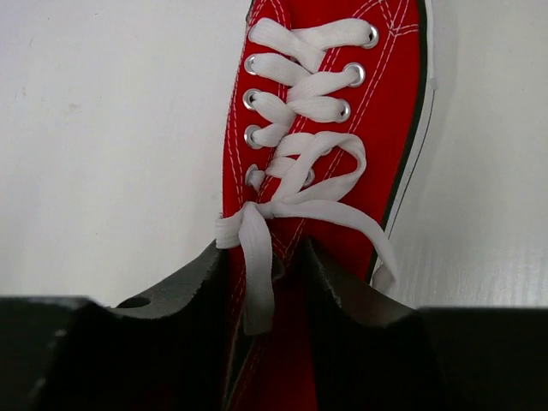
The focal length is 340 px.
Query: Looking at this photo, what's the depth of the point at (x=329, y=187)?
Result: 13.1 cm.
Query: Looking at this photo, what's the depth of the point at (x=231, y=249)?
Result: 12.6 cm.
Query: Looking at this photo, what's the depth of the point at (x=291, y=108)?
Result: 13.8 cm.
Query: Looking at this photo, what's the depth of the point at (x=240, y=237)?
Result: 12.1 cm.
